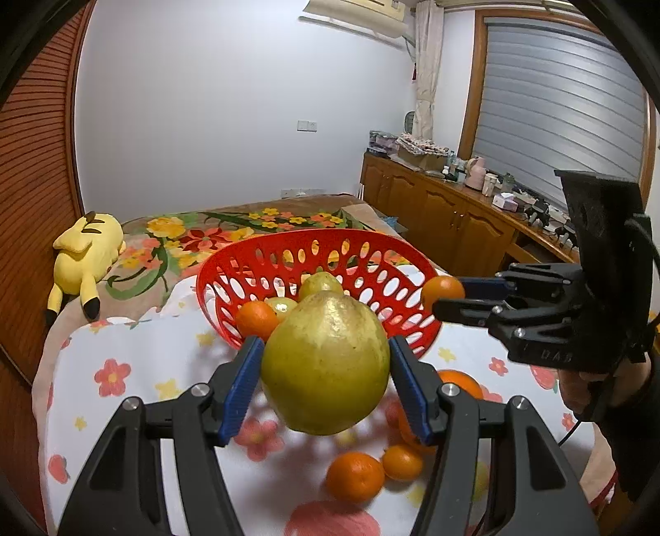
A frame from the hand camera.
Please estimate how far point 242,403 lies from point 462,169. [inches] 78.9 in.
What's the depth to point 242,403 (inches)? 3.2 in.
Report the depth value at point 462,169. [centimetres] 158.2 cm.
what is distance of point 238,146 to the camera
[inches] 66.2 in.
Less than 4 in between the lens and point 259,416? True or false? False.
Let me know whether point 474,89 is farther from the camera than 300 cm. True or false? False.
